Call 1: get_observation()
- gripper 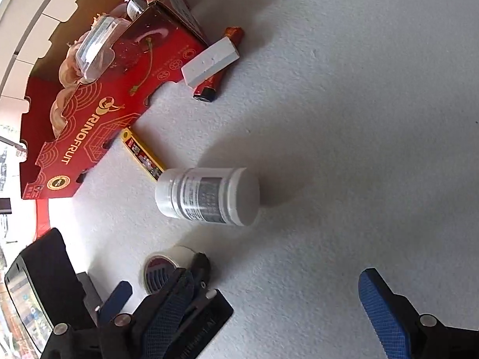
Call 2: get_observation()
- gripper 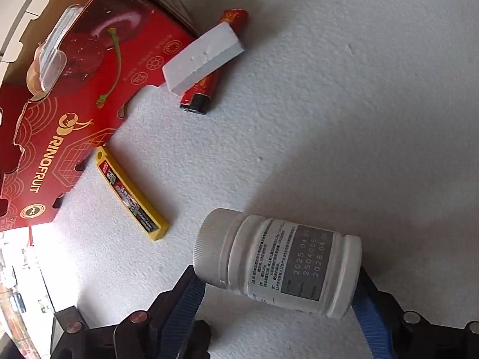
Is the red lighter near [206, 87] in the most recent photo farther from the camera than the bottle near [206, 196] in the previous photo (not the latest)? no
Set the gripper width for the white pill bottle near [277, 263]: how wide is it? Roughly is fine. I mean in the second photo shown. around 4 cm
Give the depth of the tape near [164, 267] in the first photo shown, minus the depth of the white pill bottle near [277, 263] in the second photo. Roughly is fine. 8 cm
